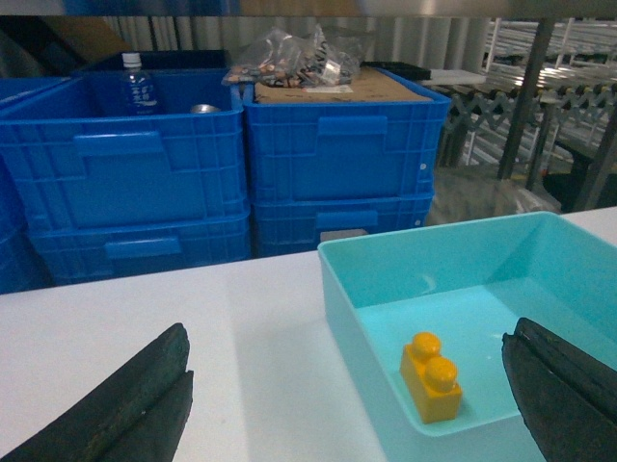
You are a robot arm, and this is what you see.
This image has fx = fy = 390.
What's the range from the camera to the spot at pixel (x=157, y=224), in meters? 0.572 meters
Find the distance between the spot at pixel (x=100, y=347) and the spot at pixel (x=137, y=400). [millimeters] 424 millimeters
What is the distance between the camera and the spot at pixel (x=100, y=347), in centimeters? 43.4 centimeters
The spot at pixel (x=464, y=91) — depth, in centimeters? 164.1 centimeters
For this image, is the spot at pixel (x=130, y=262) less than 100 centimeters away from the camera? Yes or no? yes
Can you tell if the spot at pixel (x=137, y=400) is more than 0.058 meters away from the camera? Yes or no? yes
